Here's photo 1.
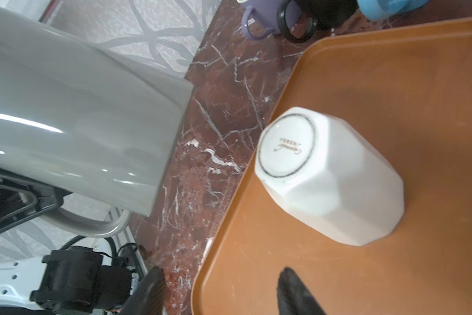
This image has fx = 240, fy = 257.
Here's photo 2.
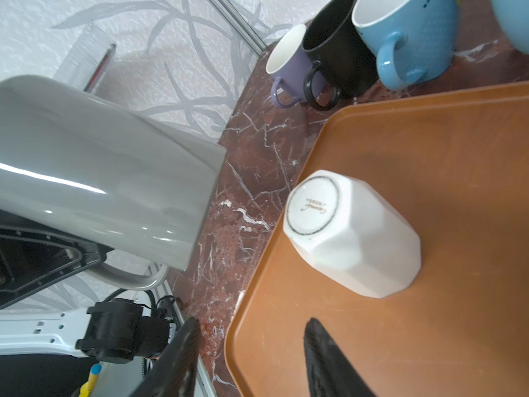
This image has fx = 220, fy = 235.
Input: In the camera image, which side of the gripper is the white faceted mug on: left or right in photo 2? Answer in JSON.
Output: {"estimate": "right"}
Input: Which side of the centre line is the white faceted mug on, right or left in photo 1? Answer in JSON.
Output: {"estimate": "right"}
